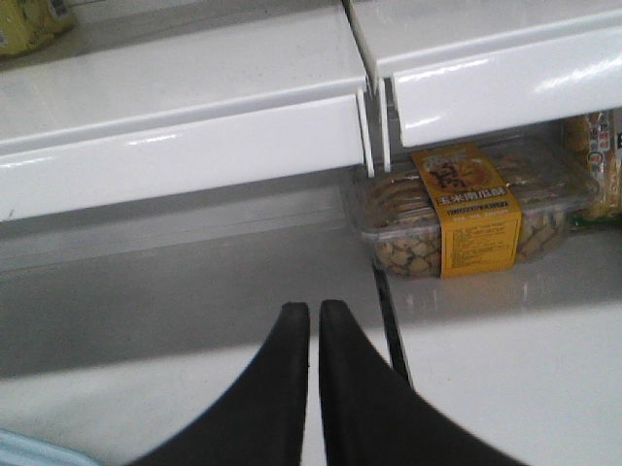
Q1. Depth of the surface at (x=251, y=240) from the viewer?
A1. 64.8cm

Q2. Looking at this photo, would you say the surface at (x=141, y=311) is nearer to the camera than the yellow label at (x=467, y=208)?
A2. No

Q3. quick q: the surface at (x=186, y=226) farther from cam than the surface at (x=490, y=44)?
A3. Yes

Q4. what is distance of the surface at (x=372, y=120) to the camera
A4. 20.1cm

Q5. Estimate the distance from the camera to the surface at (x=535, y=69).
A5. 17.5cm

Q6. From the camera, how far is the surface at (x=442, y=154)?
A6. 55.0cm

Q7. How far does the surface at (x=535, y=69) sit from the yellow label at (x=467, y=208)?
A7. 29.5cm

